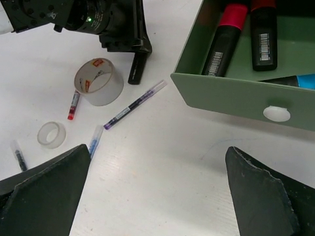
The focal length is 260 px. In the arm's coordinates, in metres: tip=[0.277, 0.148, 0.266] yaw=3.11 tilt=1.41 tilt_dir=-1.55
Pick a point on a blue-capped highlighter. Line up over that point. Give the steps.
Blue-capped highlighter: pixel (305, 82)
Spot straight below the gripper: (213, 220)
Offset right in the image ≈ 0.112 m
Offset up in the image ≈ 0.088 m
Image right, in the arm's axes = (cos(yaw), sin(yaw)) = (cos(3.11), sin(3.11)) = (-1.000, 0.032)
Image up, in the arm's axes = (-sin(yaw), cos(yaw)) = (-0.032, -1.000)
Move = offset right × image right + offset up × image up = 0.112 × (-1.000, 0.032) + 0.088 × (-0.032, -1.000) = (-0.115, -0.084) m
Target = tip + move = (0.277, 0.148) + (-0.115, -0.084) = (0.162, 0.064) m
Length of the move = √((-0.115)² + (-0.084)²) = 0.142 m
Lined up before moving (within 0.02 m)? 0.142 ≥ 0.02, so no
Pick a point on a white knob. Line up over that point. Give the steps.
White knob: pixel (276, 113)
Spot straight below the gripper: (213, 220)
Offset right in the image ≈ 0.080 m
Offset up in the image ≈ 0.055 m
Image right, in the arm's axes = (cos(yaw), sin(yaw)) = (cos(3.11), sin(3.11)) = (-1.000, 0.032)
Image up, in the arm's axes = (-sin(yaw), cos(yaw)) = (-0.032, -1.000)
Move = offset right × image right + offset up × image up = 0.080 × (-1.000, 0.032) + 0.055 × (-0.032, -1.000) = (-0.082, -0.052) m
Target = tip + move = (0.277, 0.148) + (-0.082, -0.052) = (0.195, 0.096) m
Length of the move = √((-0.082)² + (-0.052)²) = 0.097 m
Lined up before moving (within 0.02 m)? 0.097 ≥ 0.02, so no
